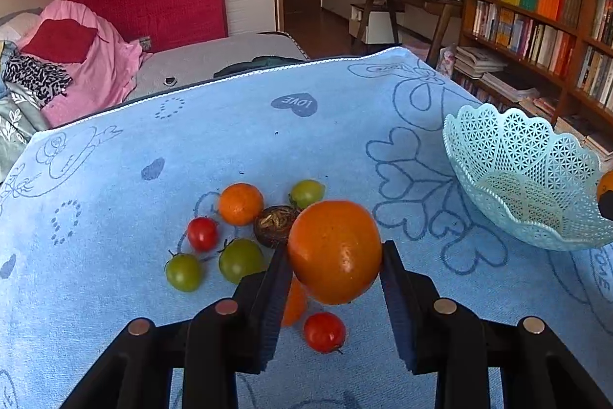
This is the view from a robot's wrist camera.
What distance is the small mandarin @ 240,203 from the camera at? Roughly 240 millimetres.
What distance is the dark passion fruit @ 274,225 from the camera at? Roughly 232 millimetres.
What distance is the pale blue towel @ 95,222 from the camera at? Roughly 238 millimetres.
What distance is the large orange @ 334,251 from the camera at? Roughly 101 millimetres.
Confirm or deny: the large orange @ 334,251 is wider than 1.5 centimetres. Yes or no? yes
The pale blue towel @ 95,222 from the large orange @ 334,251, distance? It's about 287 millimetres.
